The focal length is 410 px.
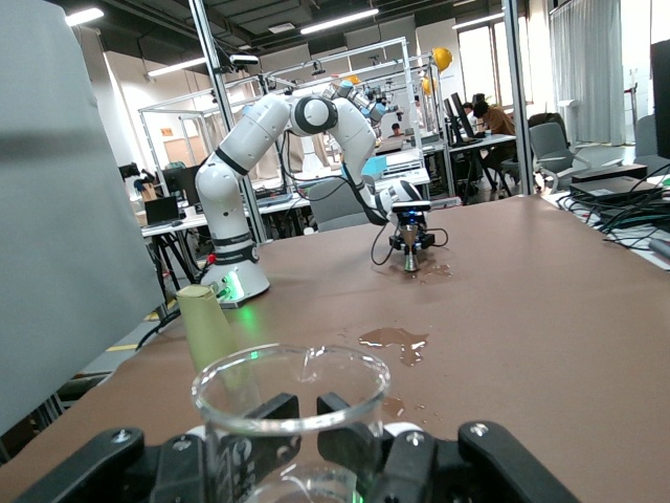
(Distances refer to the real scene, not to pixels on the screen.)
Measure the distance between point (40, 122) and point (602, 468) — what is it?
75.03 inches

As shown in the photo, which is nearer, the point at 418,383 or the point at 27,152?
the point at 418,383

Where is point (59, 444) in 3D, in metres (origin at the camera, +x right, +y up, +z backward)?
(-0.484, -0.333, -0.698)

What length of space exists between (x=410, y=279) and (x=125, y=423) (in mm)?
718

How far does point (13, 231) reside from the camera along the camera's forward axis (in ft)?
4.357

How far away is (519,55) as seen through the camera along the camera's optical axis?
1.489 meters

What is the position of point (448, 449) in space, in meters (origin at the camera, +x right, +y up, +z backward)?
(0.030, -0.053, -0.108)

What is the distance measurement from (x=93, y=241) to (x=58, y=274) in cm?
23.7

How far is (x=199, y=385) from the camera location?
123 mm

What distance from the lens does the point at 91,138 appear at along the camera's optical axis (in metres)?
1.770

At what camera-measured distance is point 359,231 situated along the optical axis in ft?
5.609

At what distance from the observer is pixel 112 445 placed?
98 millimetres

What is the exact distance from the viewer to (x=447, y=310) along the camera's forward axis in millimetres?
865

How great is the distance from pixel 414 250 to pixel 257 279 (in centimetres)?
46.2

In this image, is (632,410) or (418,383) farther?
(418,383)

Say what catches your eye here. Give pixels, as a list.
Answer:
- beaker (291, 398)

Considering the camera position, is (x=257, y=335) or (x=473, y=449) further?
(x=257, y=335)

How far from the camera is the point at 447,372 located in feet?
2.173
